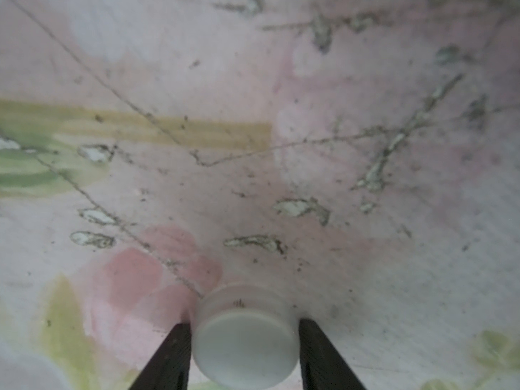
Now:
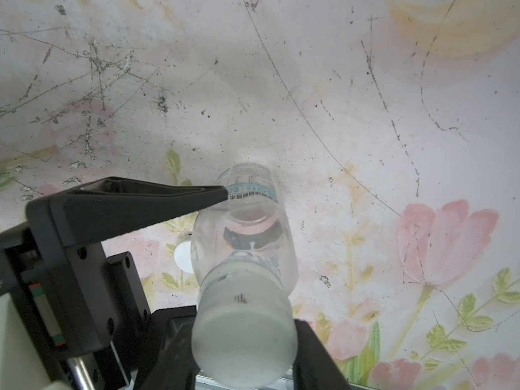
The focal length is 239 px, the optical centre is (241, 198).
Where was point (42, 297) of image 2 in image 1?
moved
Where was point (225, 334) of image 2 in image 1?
moved
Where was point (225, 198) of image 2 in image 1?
moved
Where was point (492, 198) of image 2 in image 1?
out of view
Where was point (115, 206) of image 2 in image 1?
moved
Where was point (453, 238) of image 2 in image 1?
out of view
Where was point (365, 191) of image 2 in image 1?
out of view
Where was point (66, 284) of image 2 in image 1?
moved
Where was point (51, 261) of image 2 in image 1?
moved
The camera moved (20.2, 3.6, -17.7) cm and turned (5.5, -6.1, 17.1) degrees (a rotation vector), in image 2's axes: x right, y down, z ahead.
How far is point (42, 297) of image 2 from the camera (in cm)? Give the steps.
Match in image 1: it moved, so can't triangulate
Estimated depth ≈ 10.5 cm
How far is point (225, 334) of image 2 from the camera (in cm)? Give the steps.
Match in image 1: it moved, so can't triangulate
Estimated depth ≈ 8.2 cm
